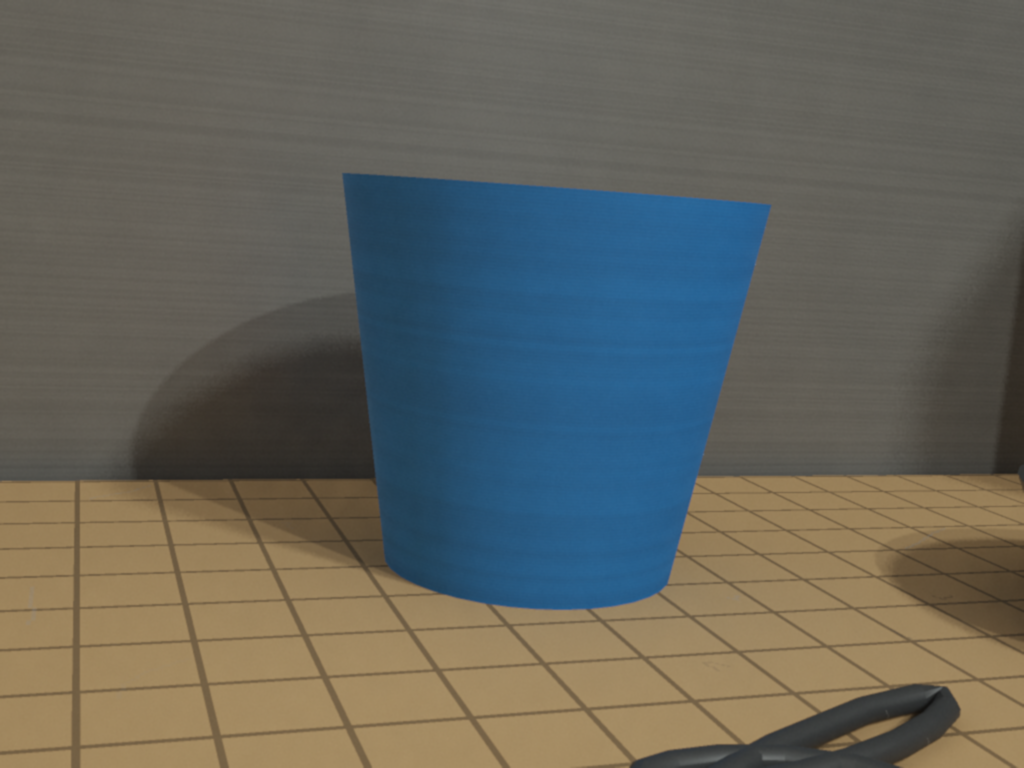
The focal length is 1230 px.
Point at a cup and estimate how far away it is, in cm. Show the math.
Location: (541, 378)
Edges: (525, 607), (556, 187)
Apparent span = sqrt((556 - 525)^2 + (607 - 187)^2) = 421 px
Physical span: about 7.9 cm
Distance = focal length * physical span / apparent span = 1230 * 7.9 / 421 = 23.1 cm
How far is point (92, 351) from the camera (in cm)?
30.8
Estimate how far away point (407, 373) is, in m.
0.228
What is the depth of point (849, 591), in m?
0.257
